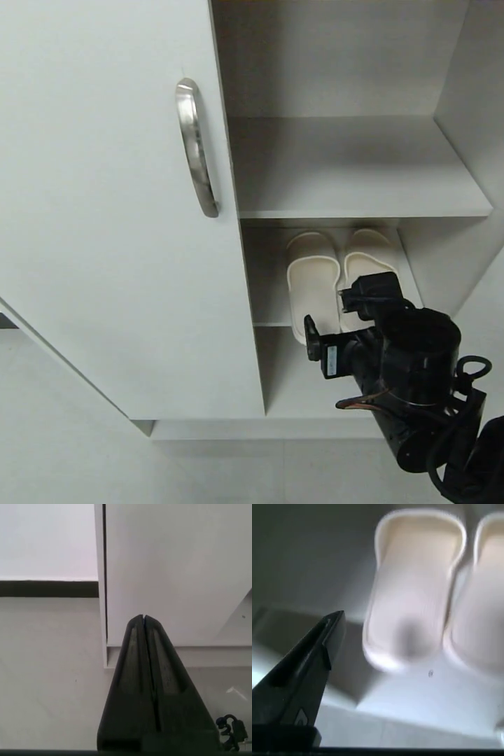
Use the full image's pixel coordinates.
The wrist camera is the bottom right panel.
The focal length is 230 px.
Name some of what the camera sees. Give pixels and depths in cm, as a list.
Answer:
- slippers [462,619]: 20.1 cm

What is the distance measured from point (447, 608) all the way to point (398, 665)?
7.5 cm

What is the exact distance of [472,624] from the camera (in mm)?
198

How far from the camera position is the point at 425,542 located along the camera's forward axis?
0.705 feet

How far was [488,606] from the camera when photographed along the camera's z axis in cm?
20.3

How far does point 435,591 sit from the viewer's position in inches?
8.44

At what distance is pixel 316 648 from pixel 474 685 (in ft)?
1.215

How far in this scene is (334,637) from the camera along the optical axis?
0.113 metres

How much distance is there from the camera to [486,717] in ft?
1.216

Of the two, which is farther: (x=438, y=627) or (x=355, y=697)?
(x=355, y=697)

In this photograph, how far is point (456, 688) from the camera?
399 mm

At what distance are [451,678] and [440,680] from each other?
2.1 cm

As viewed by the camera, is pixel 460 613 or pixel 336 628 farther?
pixel 460 613

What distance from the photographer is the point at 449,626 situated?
0.200 meters

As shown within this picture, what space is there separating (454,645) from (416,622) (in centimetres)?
4.1

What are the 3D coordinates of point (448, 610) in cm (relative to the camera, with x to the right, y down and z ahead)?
(6.7, -1.9, 21.1)

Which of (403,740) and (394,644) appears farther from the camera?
(403,740)

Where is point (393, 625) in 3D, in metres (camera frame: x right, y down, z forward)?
(0.015, -0.004, 0.205)
